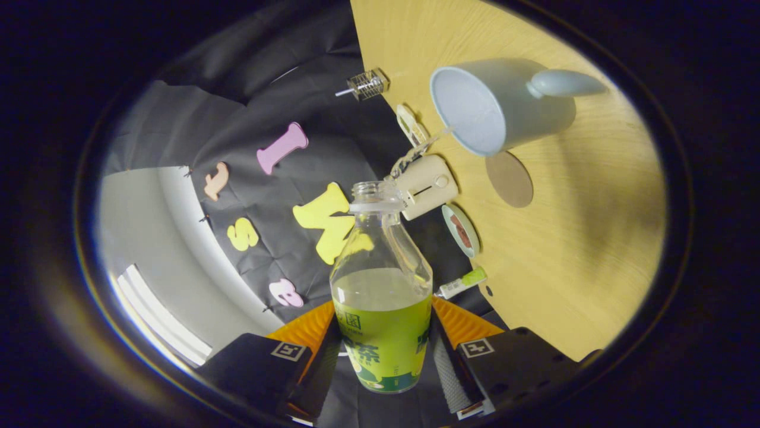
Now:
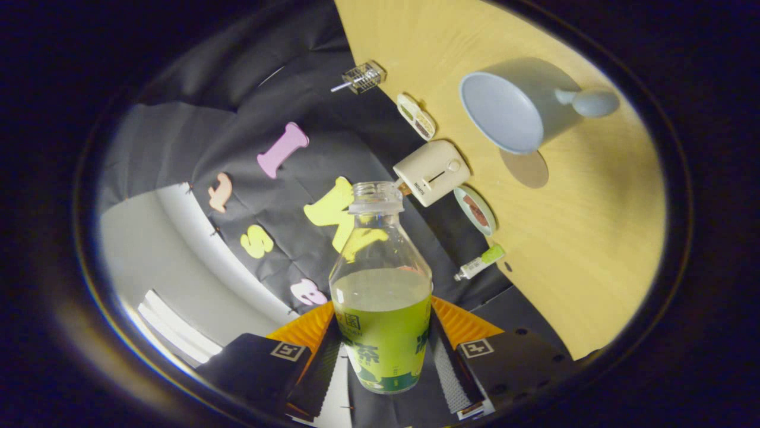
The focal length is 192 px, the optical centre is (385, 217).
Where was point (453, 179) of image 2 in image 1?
[439, 195]
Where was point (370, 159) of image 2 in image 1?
[364, 168]
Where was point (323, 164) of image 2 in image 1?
[318, 167]
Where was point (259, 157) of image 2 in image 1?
[258, 152]
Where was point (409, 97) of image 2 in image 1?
[407, 108]
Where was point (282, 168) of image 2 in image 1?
[279, 166]
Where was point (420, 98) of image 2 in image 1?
[417, 110]
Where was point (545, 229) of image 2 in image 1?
[528, 253]
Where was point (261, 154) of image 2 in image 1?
[261, 149]
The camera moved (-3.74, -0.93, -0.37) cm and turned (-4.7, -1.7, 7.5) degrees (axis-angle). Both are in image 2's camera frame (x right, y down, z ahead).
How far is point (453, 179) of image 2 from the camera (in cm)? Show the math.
Same point in image 1: (439, 195)
Lens distortion: too large to triangulate
Estimated depth ≈ 42.5 cm
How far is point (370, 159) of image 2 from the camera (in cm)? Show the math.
Same point in image 1: (364, 168)
Lens distortion: too large to triangulate
Estimated depth ≈ 71.9 cm
